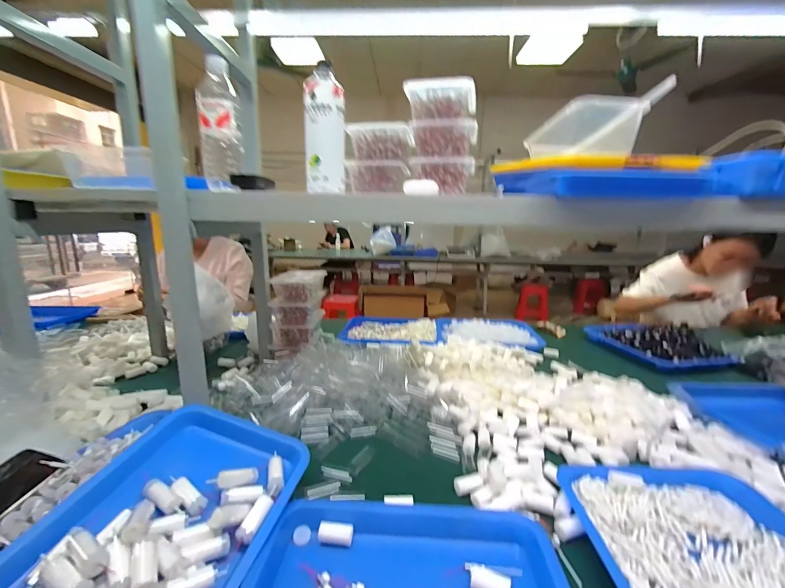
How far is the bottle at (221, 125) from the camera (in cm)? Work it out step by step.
Edges: (213, 53), (223, 181)
True size ≈ 23.2 cm
Size in pixels = √((223 − 213)² + (181 − 53)²) = 128 px
Focal length ≈ 340 px
Depth = focal length × true size ÷ size in pixels = 340 × 23.2 ÷ 128 = 61.6 cm
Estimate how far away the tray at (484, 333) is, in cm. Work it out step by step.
Edges: (436, 326), (543, 340)
True size ≈ 36.1 cm
Size in pixels = √((543 − 436)² + (340 − 326)²) = 108 px
Depth = focal length × true size ÷ size in pixels = 340 × 36.1 ÷ 108 = 113.6 cm
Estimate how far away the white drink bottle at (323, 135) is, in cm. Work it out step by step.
Edges: (324, 60), (323, 193)
True size ≈ 22.8 cm
Size in pixels = √((324 − 323)² + (193 − 60)²) = 133 px
Depth = focal length × true size ÷ size in pixels = 340 × 22.8 ÷ 133 = 58.3 cm
